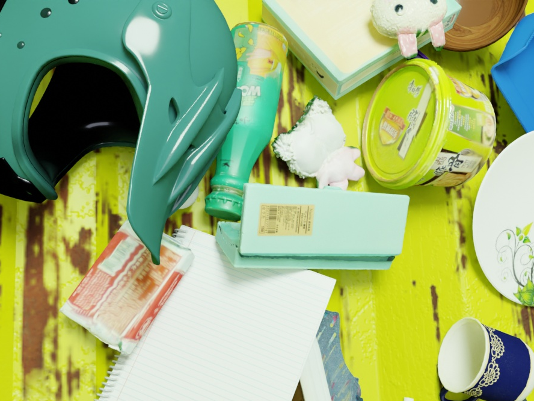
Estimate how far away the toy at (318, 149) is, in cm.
63.6
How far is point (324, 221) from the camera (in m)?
0.53
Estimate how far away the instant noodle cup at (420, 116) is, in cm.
63.3
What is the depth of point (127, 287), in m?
0.52
